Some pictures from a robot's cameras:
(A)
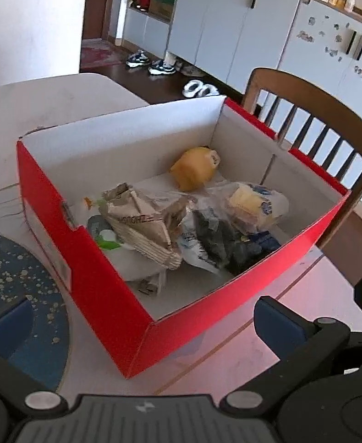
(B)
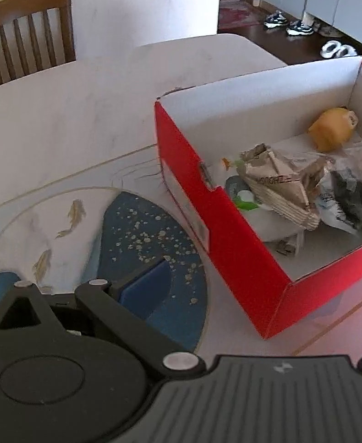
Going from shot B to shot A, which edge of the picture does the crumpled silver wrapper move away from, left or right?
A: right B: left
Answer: A: right
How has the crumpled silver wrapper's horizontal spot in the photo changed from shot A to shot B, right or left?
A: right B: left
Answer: A: right
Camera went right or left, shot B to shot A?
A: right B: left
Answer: A: right
